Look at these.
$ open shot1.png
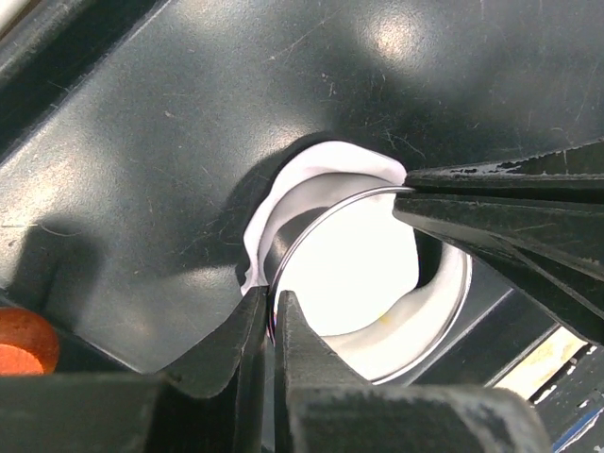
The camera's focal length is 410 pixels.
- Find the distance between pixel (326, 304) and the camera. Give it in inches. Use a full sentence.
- Judging by eye, pixel (326, 304) is 6.5 inches from the camera.
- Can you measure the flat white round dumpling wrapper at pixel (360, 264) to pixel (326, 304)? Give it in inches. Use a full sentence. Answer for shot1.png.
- A string stretched from the flat white round dumpling wrapper at pixel (360, 264) to pixel (326, 304) would measure 0.8 inches.
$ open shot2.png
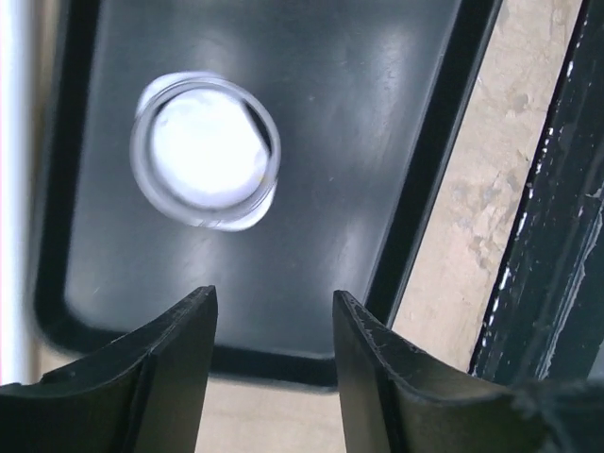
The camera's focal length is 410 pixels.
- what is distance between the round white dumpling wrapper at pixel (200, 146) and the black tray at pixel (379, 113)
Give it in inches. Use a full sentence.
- The actual distance between the round white dumpling wrapper at pixel (200, 146) and the black tray at pixel (379, 113) is close to 4.7 inches.
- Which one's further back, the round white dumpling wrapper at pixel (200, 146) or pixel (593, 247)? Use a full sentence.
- Given the round white dumpling wrapper at pixel (200, 146) and pixel (593, 247), the farther one from the lens is pixel (593, 247).
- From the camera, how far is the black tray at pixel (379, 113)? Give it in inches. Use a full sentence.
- The photo places the black tray at pixel (379, 113) at a depth of 10.7 inches.
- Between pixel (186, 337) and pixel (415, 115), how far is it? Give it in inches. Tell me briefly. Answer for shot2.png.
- As the crow flies, pixel (415, 115) to pixel (186, 337) is 9.0 inches.
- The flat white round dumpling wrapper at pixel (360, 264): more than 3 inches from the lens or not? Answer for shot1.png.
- Yes
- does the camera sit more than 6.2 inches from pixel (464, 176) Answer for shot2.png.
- Yes
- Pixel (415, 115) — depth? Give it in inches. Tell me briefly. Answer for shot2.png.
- The camera's distance to pixel (415, 115) comes out to 10.9 inches.
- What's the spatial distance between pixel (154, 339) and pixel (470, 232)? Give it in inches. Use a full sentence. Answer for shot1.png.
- Measured in 3D, the distance from pixel (154, 339) to pixel (470, 232) is 4.9 inches.
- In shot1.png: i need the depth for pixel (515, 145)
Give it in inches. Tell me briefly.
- Measured from the camera, pixel (515, 145) is 7.3 inches away.
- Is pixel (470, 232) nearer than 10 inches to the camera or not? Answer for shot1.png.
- Yes
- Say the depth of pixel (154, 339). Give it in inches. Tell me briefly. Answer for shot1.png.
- The depth of pixel (154, 339) is 6.4 inches.
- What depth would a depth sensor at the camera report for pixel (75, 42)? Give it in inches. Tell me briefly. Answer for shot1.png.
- In camera coordinates, pixel (75, 42) has a depth of 4.2 inches.
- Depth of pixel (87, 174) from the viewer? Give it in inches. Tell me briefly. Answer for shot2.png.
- The distance from the camera to pixel (87, 174) is 9.8 inches.
